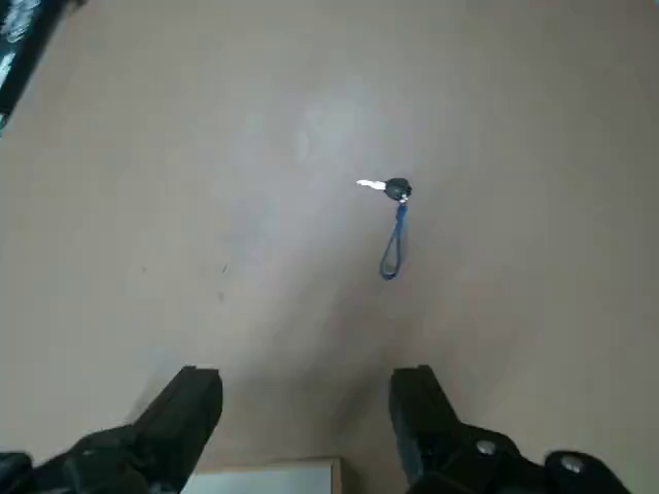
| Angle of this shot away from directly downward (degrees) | 7 |
